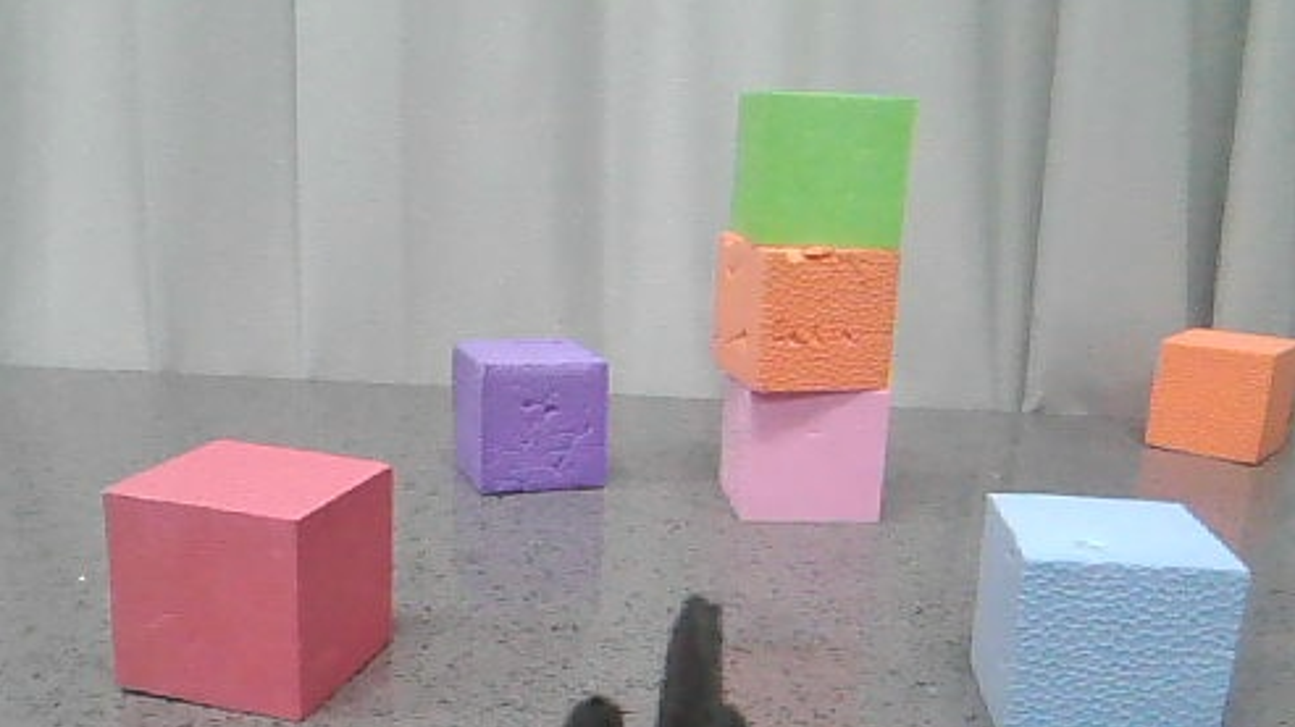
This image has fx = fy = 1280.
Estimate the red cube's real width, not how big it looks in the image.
Approximately 80 millimetres.
